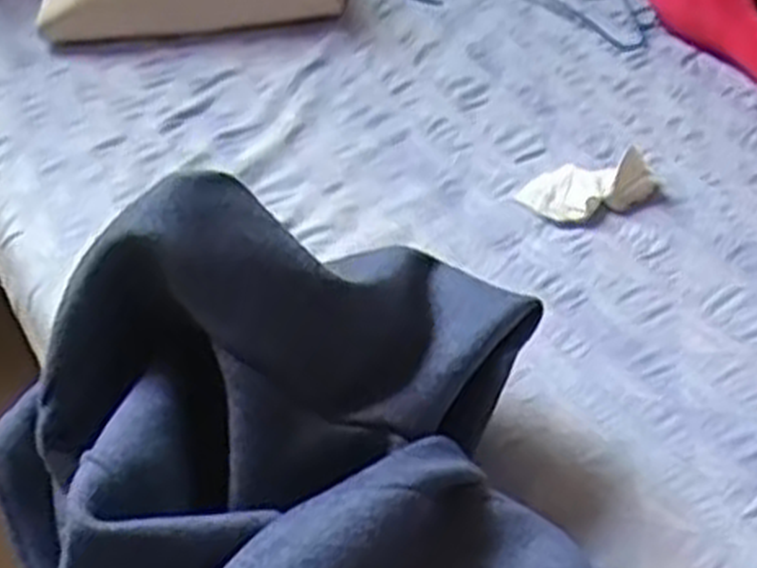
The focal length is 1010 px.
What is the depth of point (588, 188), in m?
0.79
